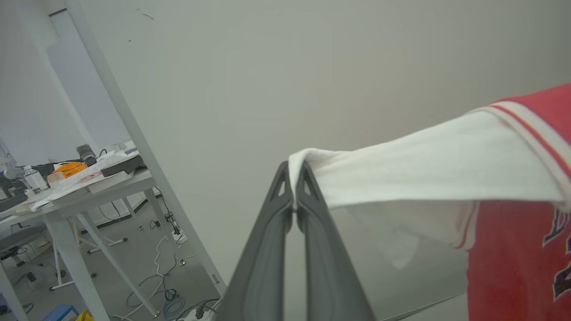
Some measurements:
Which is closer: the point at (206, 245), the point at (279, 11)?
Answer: The point at (279, 11), I think.
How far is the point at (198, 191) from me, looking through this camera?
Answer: It's about 42.8 cm away.
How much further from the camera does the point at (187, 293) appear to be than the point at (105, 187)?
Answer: I'd say 57.7 cm.
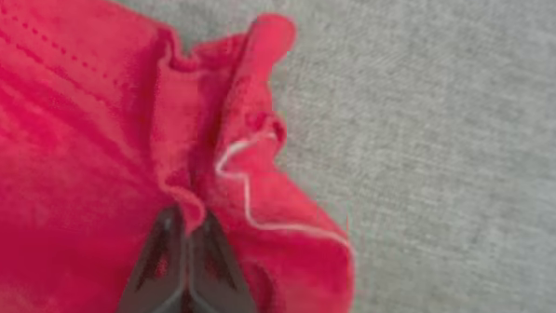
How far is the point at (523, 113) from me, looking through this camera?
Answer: It's about 10.7 cm away.
